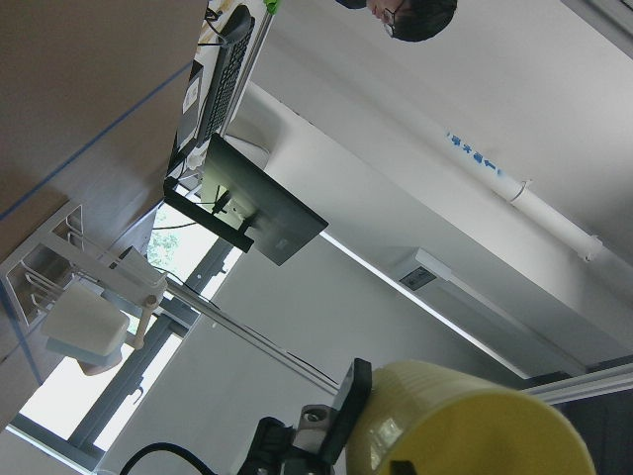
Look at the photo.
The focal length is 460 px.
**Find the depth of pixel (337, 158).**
about 2.44 meters

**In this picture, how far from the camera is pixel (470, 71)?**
about 2.52 meters

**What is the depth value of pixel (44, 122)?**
about 0.46 meters

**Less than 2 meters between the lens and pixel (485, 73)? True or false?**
false

